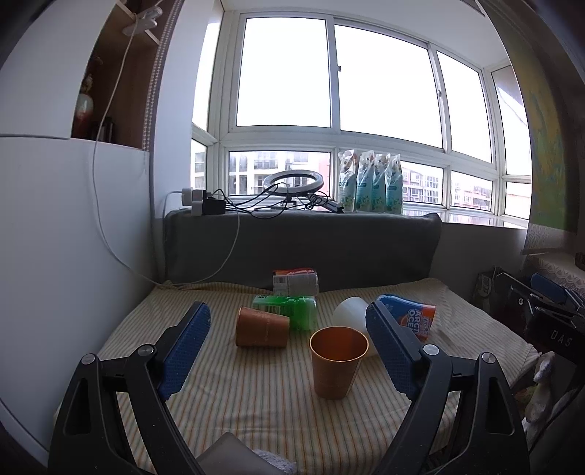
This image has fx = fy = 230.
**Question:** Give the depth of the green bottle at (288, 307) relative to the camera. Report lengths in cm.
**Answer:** ~39.9 centimeters

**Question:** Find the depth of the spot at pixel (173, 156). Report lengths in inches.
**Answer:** ~26.6 inches

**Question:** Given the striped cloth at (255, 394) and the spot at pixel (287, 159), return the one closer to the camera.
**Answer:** The striped cloth at (255, 394)

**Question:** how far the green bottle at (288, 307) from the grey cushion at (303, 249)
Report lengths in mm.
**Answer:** ~223 millimeters

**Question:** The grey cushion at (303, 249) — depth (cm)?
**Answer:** ~59.4 centimeters

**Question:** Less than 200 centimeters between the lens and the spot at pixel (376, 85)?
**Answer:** Yes

